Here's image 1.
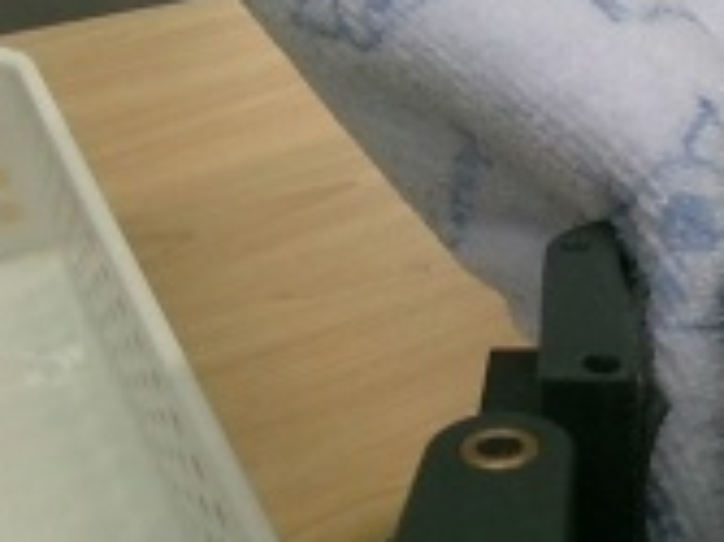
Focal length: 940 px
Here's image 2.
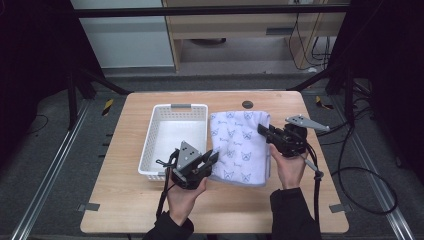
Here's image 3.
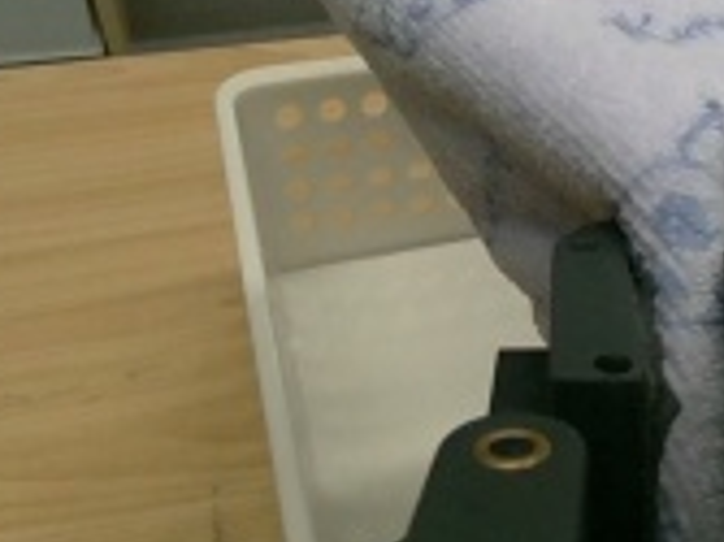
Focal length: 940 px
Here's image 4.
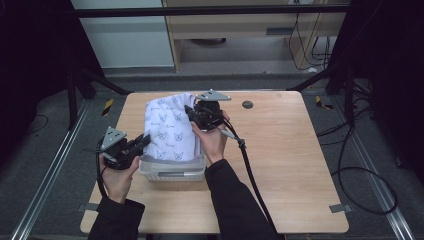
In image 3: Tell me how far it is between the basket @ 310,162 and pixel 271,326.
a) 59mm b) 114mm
b

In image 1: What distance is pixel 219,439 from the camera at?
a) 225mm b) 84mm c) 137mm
a

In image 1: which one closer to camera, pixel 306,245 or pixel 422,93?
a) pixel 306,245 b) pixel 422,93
b

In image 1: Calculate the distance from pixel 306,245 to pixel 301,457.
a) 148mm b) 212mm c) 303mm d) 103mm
d

